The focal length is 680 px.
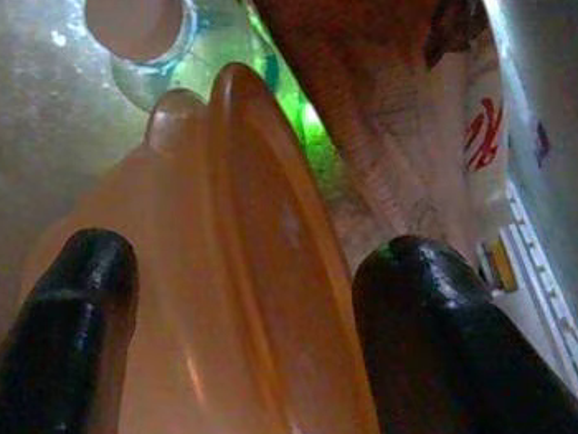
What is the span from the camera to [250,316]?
4.86 inches

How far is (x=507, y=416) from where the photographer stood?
66mm

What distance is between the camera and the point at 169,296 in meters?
0.128

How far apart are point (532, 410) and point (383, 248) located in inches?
1.45

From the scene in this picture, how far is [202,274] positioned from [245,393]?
2.3cm

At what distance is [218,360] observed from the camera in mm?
121

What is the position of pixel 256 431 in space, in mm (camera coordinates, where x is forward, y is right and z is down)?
(123, -6, 40)

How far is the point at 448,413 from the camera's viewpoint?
0.231 ft

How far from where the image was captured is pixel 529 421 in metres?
0.065

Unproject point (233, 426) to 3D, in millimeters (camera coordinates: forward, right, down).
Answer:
(122, -10, 38)

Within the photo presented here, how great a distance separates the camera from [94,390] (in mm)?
67

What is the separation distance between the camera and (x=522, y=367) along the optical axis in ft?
0.234

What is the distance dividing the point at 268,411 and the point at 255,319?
17mm

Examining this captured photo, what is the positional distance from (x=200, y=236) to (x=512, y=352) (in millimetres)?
71
